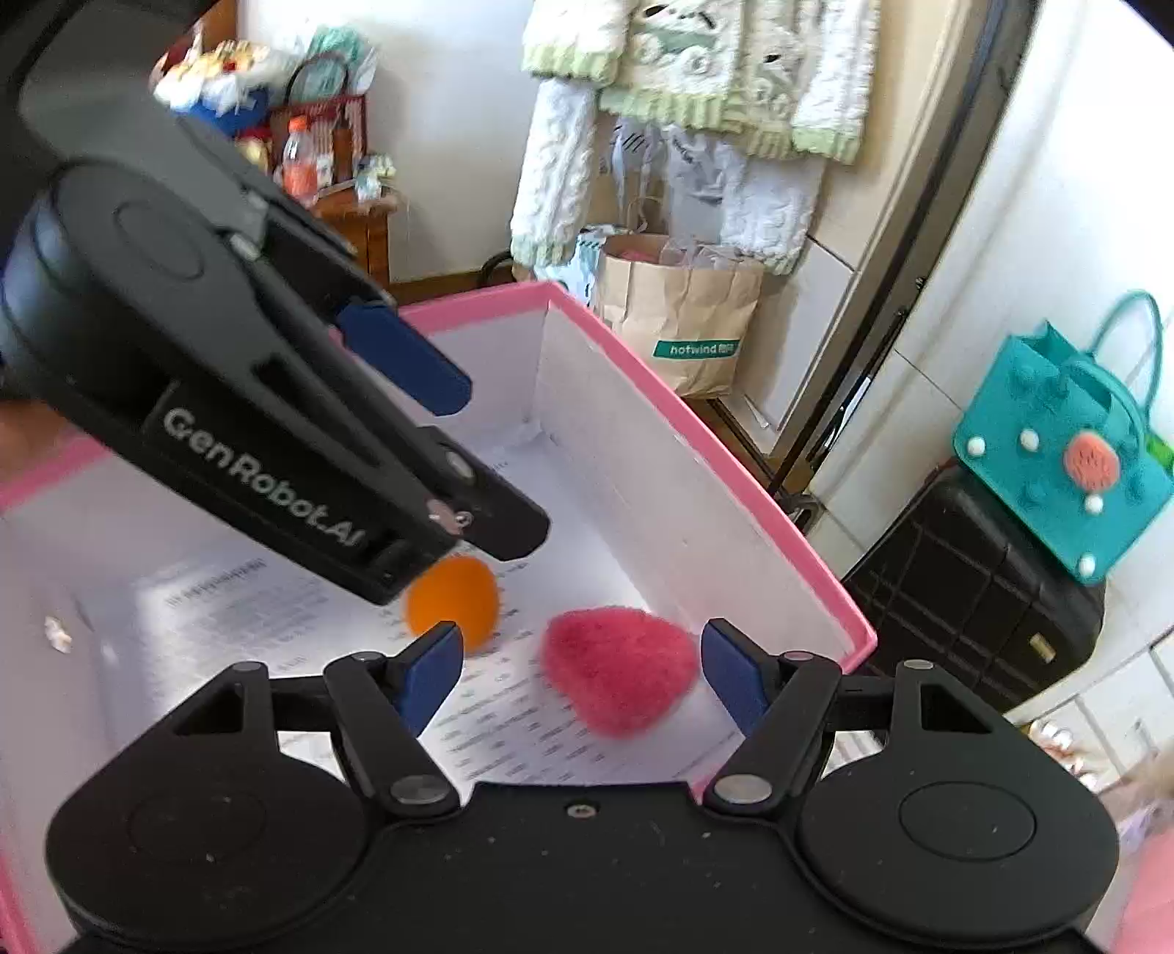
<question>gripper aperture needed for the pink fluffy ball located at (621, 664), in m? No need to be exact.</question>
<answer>0.06 m.</answer>
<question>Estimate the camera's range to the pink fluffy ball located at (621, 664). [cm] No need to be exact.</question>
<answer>22 cm.</answer>
